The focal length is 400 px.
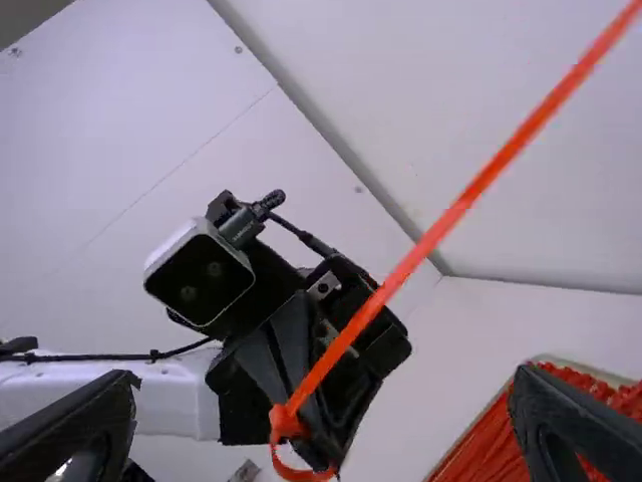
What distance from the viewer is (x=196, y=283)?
0.190m

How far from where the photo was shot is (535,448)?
8.4 cm

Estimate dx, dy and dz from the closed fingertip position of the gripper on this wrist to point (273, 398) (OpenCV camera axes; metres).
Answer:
(-0.021, 0.028, 0.068)

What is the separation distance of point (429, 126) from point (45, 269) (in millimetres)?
789

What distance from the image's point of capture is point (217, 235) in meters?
0.191

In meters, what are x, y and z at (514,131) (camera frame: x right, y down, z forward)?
(0.259, -0.154, 0.527)

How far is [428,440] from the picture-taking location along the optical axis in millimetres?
581

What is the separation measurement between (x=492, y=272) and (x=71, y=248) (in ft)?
2.875

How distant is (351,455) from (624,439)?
0.708 meters

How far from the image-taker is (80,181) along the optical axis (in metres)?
0.803

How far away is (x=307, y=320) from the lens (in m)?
0.184

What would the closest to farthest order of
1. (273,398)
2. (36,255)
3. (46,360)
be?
(273,398) → (46,360) → (36,255)

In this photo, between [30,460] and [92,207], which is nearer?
[30,460]

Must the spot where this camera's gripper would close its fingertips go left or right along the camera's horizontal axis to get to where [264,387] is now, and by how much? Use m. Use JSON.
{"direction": "left", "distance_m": 0.026}

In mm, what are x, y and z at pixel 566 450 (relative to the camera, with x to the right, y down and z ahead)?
(50, 42, 80)

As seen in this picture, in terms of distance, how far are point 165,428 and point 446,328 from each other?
0.622 metres

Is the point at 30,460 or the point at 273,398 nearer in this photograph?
the point at 30,460

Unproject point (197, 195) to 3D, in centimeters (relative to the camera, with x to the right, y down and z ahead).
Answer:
(-27.3, -11.0, 85.7)

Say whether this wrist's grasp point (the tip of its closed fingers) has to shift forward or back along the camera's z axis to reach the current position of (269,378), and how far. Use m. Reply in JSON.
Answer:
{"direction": "forward", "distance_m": 0.078}

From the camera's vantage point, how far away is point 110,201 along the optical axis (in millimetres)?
816

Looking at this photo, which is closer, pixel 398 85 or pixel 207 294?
pixel 207 294

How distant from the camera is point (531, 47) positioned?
42.9 cm

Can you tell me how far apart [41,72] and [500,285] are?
3.334 ft

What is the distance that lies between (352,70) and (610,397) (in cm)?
62.4

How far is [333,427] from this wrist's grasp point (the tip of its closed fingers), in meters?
0.062

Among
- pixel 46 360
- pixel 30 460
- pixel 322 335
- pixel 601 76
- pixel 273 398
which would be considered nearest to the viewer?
pixel 30 460

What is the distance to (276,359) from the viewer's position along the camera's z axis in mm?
180
